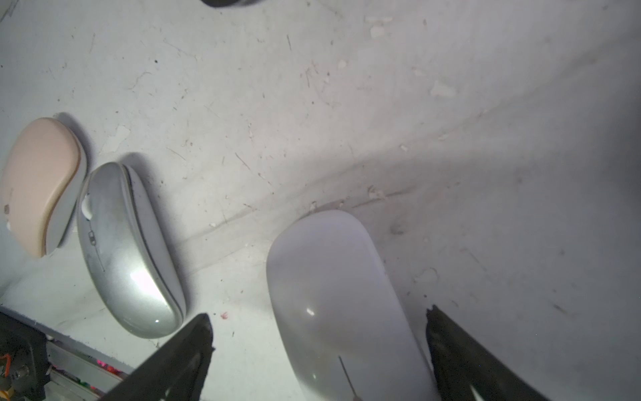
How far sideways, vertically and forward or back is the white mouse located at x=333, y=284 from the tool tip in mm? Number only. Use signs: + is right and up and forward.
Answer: +6, +19, +3
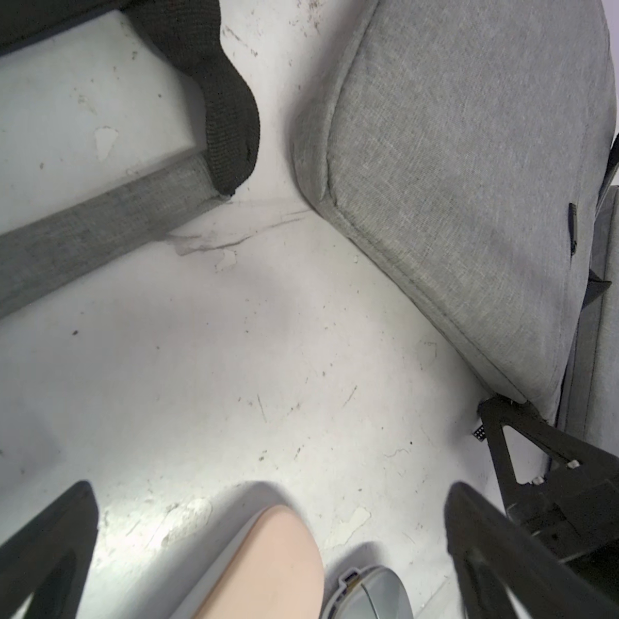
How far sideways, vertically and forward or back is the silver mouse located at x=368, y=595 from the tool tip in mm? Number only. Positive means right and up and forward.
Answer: +44, -108, +29
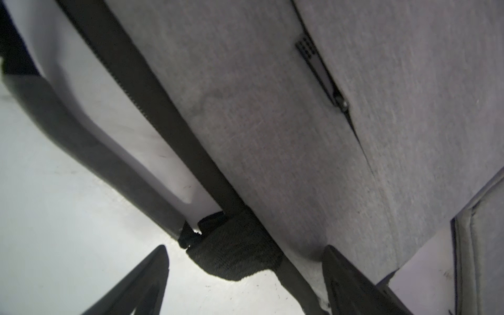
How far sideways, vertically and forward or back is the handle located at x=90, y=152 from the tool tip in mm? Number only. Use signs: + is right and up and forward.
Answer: -91, +44, +28
